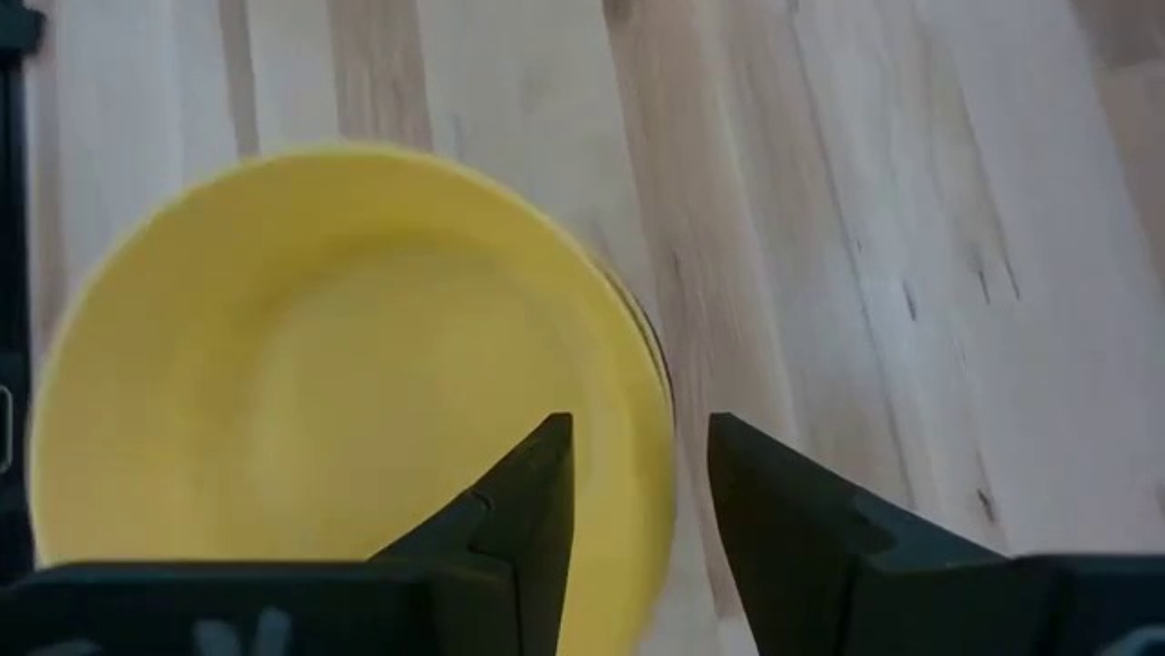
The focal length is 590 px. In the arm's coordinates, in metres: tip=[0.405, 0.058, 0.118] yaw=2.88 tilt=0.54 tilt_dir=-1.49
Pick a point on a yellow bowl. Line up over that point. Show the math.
Yellow bowl: pixel (334, 330)
Where the gripper would land: (649, 430)
Error right in the image ≈ -0.085 m
Error up in the image ≈ 0.026 m
Image right, in the arm's axes = (cos(yaw), sin(yaw)) = (cos(2.88), sin(2.88)) = (-0.966, 0.259)
Image up, in the arm's axes = (-sin(yaw), cos(yaw)) = (-0.259, -0.966)
Move = error right × image right + error up × image up = -0.085 × (-0.966, 0.259) + 0.026 × (-0.259, -0.966) = (0.075, -0.047) m
Goal = tip + move = (0.405, 0.058) + (0.075, -0.047) = (0.480, 0.011) m
Length of the move = √(0.075² + (-0.047)²) = 0.089 m
Already lined up (within 0.02 m)? 0.089 ≥ 0.02, so no
